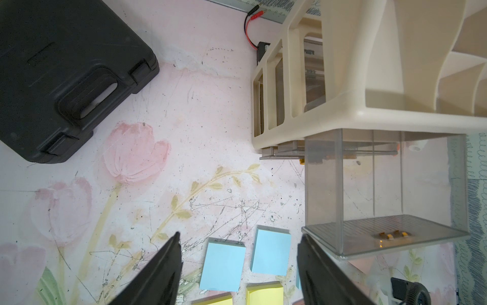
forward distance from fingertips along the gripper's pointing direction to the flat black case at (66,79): 8 inches
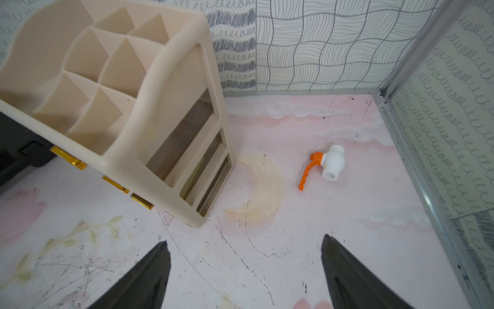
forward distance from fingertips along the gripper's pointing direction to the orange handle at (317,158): 11 inches
